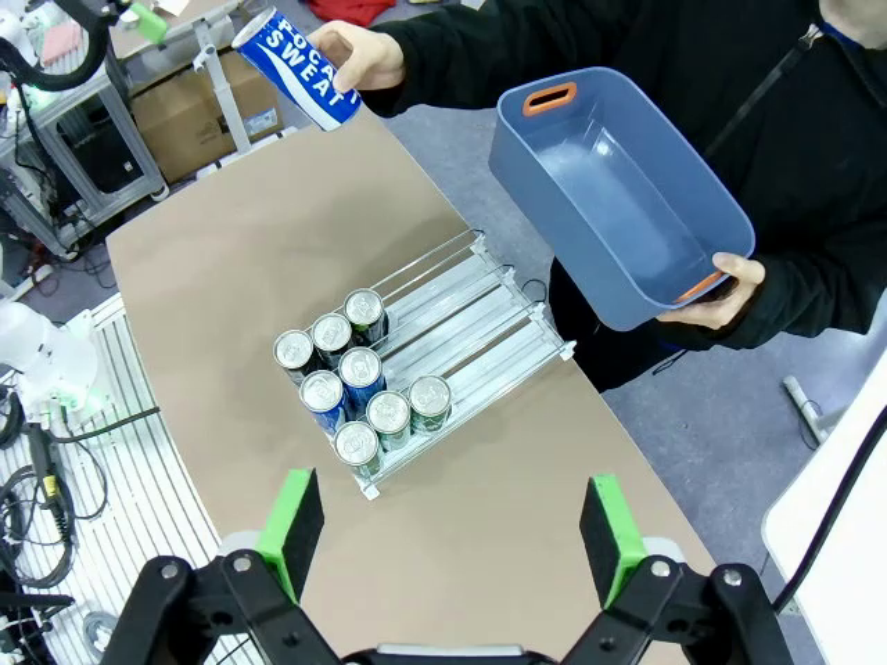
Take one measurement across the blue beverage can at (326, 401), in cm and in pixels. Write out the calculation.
Real size ≈ 4.6 cm
Edge pixels: (311, 412), (343, 389)
Size in the image = sqrt((343 - 311)^2 + (412 - 389)^2) = 39 px
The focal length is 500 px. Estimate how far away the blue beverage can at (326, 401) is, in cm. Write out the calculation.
Distance = focal length * real size / size in the image = 500 * 4.6 / 39 = 59.0 cm
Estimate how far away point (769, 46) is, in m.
0.39
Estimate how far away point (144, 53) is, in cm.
174.5
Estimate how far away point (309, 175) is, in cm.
86.7
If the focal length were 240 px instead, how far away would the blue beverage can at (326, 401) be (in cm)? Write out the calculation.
Distance = focal length * real size / size in the image = 240 * 4.6 / 39 = 28.3 cm
